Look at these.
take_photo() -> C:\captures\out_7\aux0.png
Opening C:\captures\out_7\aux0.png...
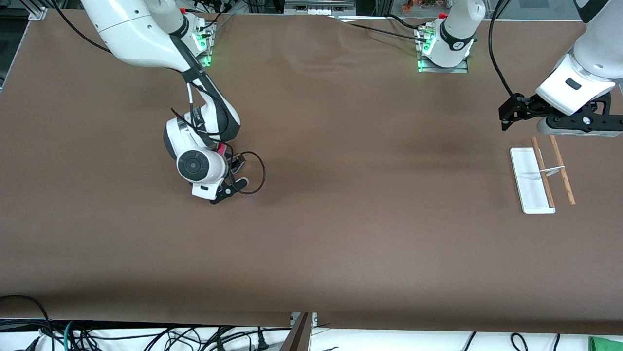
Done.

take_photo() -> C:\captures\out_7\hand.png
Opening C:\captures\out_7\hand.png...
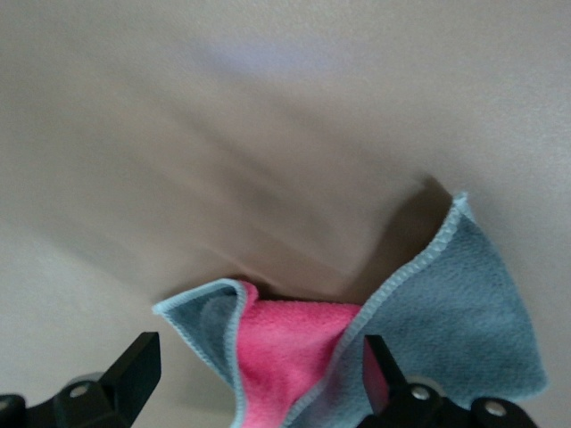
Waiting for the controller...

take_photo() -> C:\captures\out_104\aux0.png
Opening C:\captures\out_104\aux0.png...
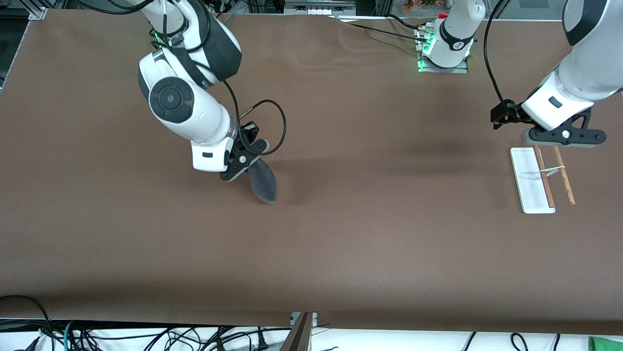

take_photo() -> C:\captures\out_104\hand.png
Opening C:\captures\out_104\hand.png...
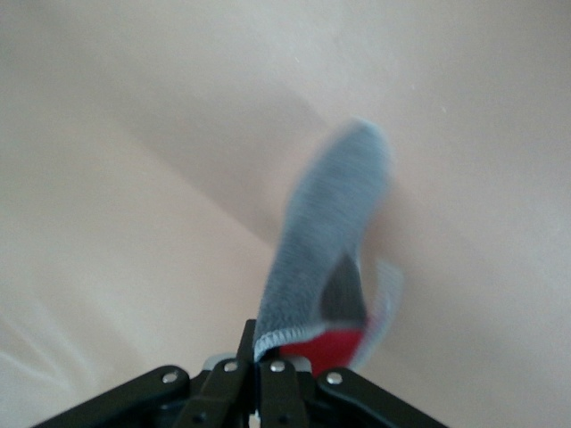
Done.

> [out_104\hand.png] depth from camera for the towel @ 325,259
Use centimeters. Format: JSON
{"value_cm": 22.4}
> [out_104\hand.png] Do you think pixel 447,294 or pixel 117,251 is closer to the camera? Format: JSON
{"value": "pixel 447,294"}
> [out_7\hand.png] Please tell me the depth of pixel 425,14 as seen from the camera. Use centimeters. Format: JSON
{"value_cm": 12.5}
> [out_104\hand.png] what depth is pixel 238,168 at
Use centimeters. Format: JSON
{"value_cm": 42.4}
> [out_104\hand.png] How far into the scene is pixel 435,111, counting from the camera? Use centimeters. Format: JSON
{"value_cm": 37.0}
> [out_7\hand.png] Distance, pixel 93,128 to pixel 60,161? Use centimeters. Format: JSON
{"value_cm": 2.6}
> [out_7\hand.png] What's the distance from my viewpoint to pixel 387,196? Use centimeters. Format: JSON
{"value_cm": 15.6}
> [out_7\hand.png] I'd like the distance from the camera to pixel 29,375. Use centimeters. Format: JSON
{"value_cm": 22.9}
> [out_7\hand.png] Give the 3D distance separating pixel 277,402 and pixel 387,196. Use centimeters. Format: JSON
{"value_cm": 12.5}
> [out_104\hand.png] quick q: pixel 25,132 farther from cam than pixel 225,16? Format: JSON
{"value": true}
